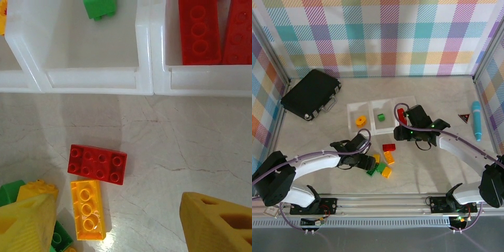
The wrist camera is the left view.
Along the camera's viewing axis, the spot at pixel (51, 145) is 251 mm out.
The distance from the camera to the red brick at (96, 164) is 213 mm.
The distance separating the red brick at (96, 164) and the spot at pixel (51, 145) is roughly 75 mm.
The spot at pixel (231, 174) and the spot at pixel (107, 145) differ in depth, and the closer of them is the spot at pixel (231, 174).
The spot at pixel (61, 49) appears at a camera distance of 231 mm.
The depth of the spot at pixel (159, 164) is 217 mm.
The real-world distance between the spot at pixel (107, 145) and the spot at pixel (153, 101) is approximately 70 mm.
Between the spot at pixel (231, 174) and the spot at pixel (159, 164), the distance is 67 mm.
